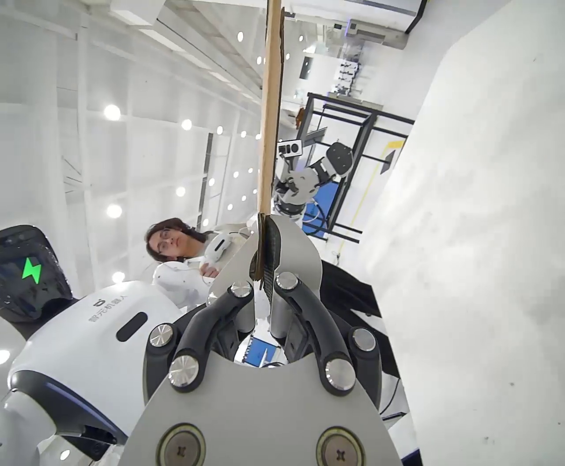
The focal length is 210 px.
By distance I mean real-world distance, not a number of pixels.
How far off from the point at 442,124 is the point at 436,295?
36.3 centimetres

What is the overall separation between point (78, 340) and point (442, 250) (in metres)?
0.602

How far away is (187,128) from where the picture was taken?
4210 millimetres

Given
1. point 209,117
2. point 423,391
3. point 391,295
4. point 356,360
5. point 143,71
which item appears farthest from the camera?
point 209,117

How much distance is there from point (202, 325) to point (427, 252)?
1.324 feet

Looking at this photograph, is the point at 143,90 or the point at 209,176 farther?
the point at 209,176

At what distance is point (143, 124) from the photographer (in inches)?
133.26

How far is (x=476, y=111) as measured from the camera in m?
0.315

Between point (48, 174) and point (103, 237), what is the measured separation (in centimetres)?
124.5

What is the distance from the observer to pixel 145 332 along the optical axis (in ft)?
1.268

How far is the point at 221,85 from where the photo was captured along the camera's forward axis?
15.178 ft

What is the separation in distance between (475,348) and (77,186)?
3.948 metres

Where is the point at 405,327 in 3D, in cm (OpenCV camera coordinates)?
(22.4, 17.4, 34.1)

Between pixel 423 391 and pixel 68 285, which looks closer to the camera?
pixel 423 391

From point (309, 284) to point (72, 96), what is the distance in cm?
379.1

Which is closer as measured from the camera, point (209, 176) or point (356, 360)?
point (356, 360)

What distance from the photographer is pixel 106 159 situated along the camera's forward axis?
120.23 inches

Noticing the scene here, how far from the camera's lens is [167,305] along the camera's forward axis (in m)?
0.452

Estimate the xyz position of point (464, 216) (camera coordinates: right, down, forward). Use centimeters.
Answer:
(28.0, -1.2, 29.0)

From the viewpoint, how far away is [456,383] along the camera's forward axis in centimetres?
20.9

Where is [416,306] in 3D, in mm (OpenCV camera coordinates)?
(236, 135, 334)

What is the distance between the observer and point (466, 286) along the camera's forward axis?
9.73 inches

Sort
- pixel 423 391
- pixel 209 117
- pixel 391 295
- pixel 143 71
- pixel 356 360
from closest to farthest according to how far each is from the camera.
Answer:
1. pixel 356 360
2. pixel 423 391
3. pixel 391 295
4. pixel 143 71
5. pixel 209 117
